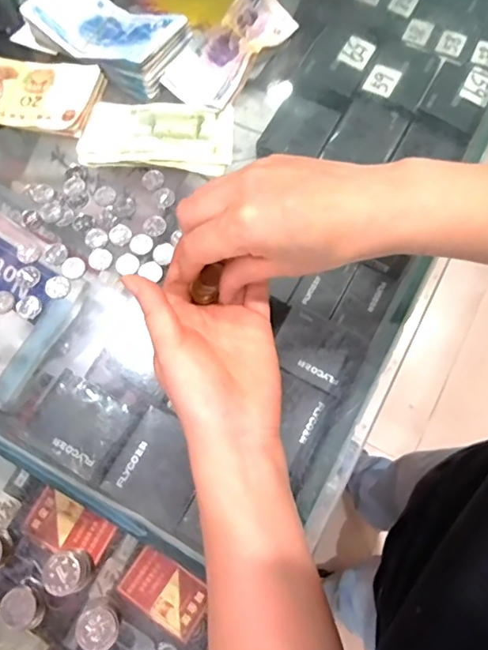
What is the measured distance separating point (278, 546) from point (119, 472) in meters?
0.168

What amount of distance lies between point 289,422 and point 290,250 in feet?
0.628

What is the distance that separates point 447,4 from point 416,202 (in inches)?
21.67

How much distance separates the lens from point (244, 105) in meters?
0.693

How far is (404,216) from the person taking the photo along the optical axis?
261mm

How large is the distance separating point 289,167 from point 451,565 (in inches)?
8.37

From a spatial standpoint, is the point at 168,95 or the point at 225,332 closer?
the point at 225,332

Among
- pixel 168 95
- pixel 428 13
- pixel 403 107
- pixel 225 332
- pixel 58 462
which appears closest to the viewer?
pixel 225 332

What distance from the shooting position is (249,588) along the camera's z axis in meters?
0.257

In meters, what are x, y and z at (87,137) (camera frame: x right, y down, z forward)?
(-0.135, -0.162, 0.433)

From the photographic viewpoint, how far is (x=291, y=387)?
1.389 ft

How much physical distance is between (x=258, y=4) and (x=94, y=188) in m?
0.238

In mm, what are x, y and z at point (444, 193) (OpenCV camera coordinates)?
(109, -71, 267)

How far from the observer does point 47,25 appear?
18.03 inches

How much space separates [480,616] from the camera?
193mm

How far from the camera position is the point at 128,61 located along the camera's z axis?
16.83 inches

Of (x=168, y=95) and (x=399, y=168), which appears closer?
(x=399, y=168)

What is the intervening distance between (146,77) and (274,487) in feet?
1.176

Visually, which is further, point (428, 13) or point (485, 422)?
point (485, 422)

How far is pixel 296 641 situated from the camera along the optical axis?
0.248m

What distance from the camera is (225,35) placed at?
463 mm

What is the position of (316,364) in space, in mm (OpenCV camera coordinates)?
(64, 35, 428)

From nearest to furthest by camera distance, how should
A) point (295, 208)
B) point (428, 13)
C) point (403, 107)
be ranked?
point (295, 208), point (403, 107), point (428, 13)
